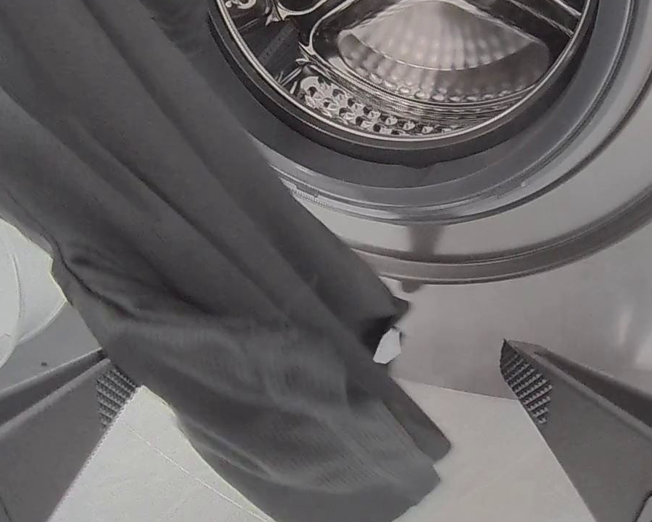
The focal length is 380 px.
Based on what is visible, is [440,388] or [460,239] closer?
[460,239]

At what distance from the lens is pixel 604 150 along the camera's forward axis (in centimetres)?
17.2

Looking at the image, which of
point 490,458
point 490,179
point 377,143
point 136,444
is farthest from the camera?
point 136,444

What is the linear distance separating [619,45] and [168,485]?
0.677m

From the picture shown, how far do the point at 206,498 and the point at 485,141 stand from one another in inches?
21.48

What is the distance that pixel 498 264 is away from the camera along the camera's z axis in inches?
10.54

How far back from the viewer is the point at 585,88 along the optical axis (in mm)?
153

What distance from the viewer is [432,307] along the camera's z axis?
34.4 cm

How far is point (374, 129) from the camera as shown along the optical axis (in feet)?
1.169

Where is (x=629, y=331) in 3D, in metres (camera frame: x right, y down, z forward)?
(0.238, 0.070, 0.261)

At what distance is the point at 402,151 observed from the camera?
306 millimetres

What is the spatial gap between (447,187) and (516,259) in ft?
0.243

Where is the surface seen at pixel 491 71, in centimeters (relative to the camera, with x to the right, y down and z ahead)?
(21.8, -23.3, 42.2)

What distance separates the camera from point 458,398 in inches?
18.30

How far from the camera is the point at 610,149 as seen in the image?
16.9 cm

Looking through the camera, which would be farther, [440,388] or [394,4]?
[440,388]

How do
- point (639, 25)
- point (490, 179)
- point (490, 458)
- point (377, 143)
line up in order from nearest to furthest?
point (639, 25) → point (490, 179) → point (377, 143) → point (490, 458)

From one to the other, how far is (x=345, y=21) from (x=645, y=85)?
0.431 meters

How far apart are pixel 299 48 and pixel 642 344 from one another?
553 mm

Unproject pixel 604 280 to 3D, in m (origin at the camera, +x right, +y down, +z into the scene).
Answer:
(0.192, 0.024, 0.235)

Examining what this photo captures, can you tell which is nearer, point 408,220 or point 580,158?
point 580,158

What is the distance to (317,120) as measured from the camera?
1.088ft

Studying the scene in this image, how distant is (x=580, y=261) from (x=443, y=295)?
0.388 ft
